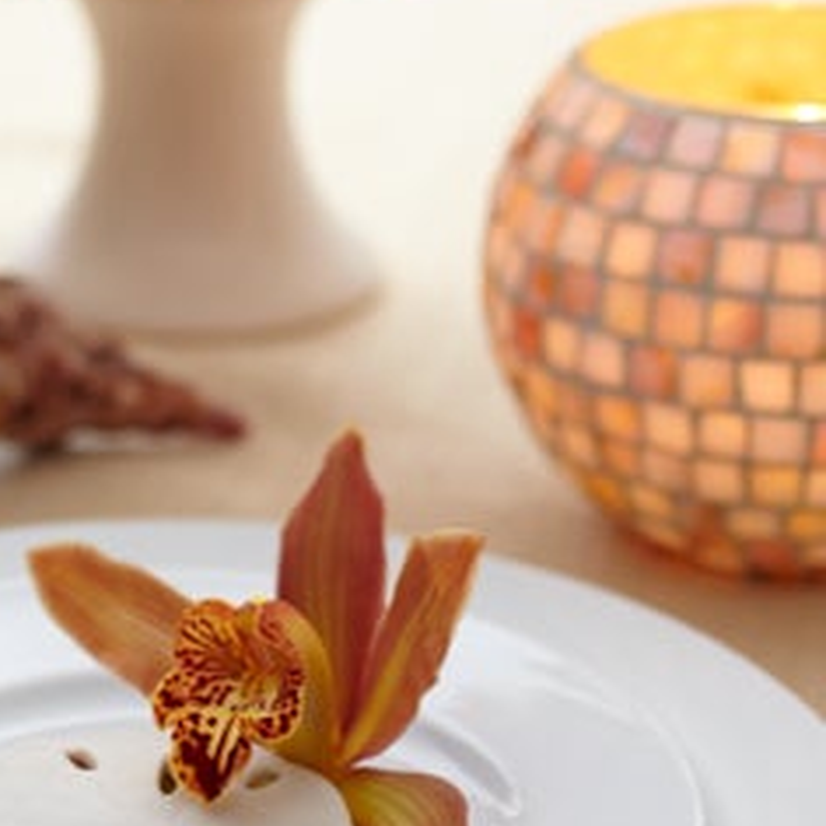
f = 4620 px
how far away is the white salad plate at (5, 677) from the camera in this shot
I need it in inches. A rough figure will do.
40 inches
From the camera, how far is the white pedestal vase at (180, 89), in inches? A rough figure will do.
52 inches
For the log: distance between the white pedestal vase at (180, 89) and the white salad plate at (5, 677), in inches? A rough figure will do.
14 inches
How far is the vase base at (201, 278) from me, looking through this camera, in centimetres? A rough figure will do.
132 centimetres
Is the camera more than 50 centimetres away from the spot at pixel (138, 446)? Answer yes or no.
Yes
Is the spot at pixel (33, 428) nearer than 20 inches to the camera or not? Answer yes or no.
No
